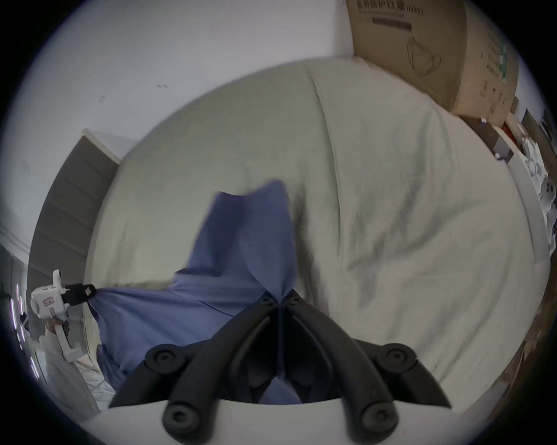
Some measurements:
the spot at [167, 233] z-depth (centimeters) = 26.6
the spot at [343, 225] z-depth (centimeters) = 18.3
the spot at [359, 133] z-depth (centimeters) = 23.1
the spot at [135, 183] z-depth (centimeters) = 43.0
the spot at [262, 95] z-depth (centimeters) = 38.9
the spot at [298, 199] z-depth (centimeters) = 21.3
